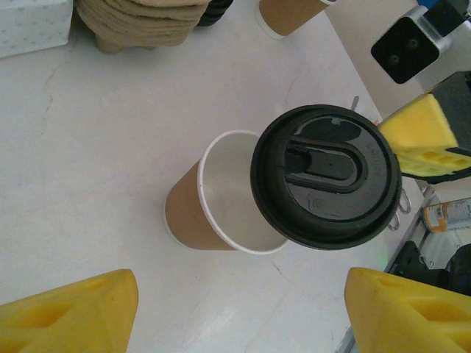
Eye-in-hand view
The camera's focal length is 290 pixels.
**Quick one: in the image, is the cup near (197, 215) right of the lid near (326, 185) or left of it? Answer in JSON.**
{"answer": "left"}

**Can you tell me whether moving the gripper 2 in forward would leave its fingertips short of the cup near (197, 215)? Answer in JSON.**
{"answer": true}

